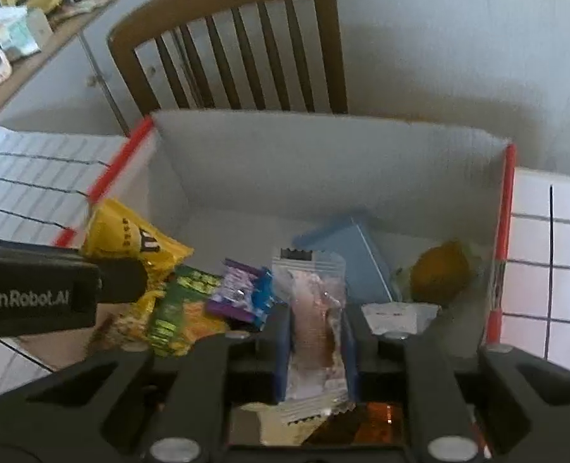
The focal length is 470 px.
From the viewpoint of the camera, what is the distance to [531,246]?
331 millimetres

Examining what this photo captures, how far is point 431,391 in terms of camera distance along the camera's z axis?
73 mm

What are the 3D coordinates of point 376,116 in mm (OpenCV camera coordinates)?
(234, -297, 1175)

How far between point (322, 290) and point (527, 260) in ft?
0.832

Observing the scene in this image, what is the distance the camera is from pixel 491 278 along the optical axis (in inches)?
8.99

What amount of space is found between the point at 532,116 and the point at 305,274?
3.624 feet

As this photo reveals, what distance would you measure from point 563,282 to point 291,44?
772 millimetres

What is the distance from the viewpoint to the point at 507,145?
0.862ft

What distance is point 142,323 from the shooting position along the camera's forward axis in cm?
28.8

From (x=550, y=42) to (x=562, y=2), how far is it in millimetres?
104

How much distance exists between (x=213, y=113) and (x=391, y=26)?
2.561 ft

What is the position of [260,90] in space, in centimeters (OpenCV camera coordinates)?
(-5.4, -30.1, 98.0)

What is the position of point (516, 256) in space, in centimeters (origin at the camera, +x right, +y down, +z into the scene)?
(17.6, 2.1, 33.0)

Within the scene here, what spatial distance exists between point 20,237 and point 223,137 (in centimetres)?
28.9

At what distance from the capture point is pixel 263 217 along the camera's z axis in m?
0.407

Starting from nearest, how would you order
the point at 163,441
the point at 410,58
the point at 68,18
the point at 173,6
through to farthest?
the point at 163,441, the point at 173,6, the point at 68,18, the point at 410,58

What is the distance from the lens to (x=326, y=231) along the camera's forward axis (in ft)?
1.164

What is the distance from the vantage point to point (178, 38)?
870 millimetres

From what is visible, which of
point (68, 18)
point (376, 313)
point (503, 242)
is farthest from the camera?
point (68, 18)

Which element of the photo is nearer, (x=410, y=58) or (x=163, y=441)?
(x=163, y=441)

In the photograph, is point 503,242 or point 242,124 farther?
point 242,124

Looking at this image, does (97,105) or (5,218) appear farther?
(97,105)

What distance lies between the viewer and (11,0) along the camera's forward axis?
0.802m
